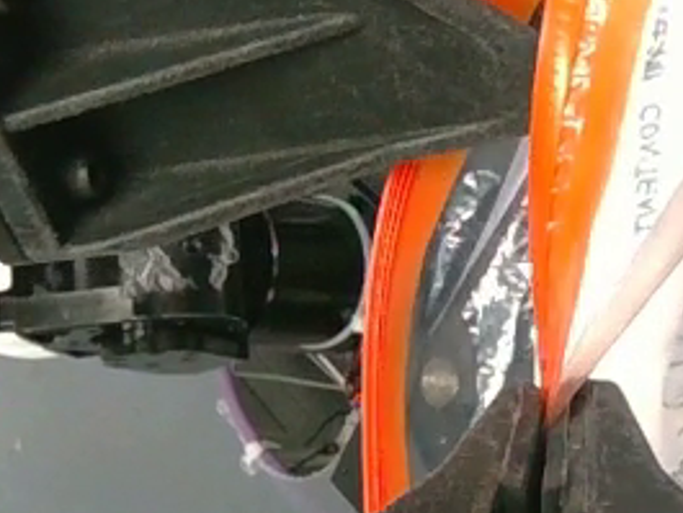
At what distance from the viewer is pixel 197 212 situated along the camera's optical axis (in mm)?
176

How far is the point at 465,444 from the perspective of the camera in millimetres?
119

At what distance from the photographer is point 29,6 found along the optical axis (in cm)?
16.5

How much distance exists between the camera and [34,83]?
0.543ft

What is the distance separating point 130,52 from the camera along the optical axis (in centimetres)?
16.7

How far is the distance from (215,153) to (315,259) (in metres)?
0.267

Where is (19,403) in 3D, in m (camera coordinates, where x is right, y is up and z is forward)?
(-0.181, -0.087, 0.715)

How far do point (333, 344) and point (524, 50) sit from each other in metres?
0.313

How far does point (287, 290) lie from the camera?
439 millimetres

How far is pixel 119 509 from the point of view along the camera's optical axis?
626mm

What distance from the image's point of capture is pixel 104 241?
0.580 feet

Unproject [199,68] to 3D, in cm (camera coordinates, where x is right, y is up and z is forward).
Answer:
(-1.8, 2.6, 16.3)

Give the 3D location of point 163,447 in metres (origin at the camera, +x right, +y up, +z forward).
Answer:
(-0.085, -0.097, 0.601)

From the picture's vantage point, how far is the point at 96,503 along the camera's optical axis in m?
0.644
